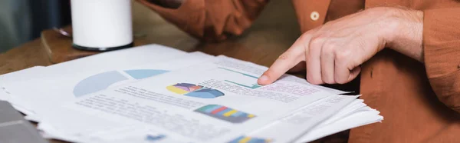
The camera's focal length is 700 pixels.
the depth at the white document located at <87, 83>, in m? Looks like 0.871 m.
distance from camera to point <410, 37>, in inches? The depth is 36.2 in.
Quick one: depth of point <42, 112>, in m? 0.764 m, roughly.
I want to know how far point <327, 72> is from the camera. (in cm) Depth: 92.5 cm.
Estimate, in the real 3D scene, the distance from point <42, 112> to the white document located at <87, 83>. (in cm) Close to 11.4 cm.
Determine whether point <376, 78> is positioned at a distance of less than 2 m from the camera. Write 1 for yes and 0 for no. 1
